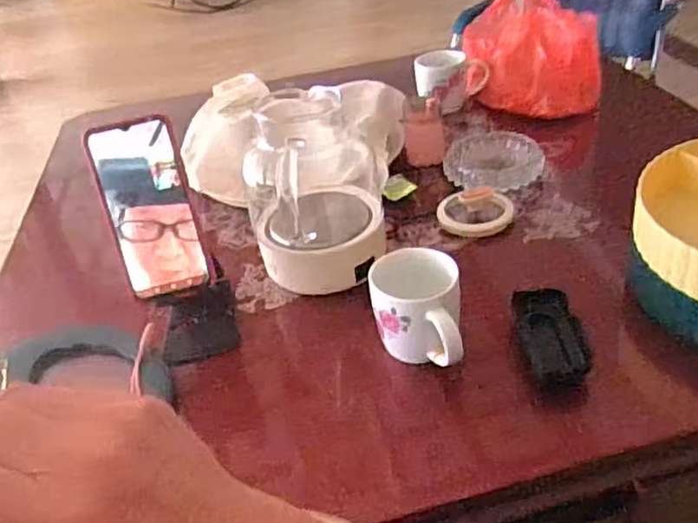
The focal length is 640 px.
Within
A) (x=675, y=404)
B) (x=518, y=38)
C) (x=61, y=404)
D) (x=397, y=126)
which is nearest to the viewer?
(x=61, y=404)

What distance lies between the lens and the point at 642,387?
62.2 cm

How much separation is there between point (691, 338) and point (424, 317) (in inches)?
9.63

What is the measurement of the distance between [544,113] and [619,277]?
377 millimetres

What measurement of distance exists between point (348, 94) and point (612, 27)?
4.235 feet

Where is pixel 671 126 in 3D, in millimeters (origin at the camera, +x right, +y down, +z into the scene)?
(518, -218, 1004)

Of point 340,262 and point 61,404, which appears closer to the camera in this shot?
point 61,404

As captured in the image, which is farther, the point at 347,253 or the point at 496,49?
the point at 496,49

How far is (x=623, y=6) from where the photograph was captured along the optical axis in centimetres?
176.9

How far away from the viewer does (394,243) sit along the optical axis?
74.5 centimetres

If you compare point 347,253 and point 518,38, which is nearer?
point 347,253

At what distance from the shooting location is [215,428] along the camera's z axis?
31.35 inches

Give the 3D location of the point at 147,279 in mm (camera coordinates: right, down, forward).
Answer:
(-184, 16, 605)

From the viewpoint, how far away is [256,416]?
802 mm

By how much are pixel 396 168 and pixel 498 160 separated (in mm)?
142

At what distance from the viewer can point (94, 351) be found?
25.79 inches

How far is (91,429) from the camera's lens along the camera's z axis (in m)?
0.226

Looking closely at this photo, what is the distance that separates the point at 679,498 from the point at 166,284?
62.9cm

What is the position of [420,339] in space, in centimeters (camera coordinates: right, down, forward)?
(6.2, 6.7, 55.4)

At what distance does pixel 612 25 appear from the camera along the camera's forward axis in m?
1.804

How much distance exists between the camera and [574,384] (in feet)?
1.751

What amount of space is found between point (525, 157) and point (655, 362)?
0.315m

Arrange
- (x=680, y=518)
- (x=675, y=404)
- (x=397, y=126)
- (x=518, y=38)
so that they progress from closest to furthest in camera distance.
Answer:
(x=675, y=404) → (x=680, y=518) → (x=397, y=126) → (x=518, y=38)
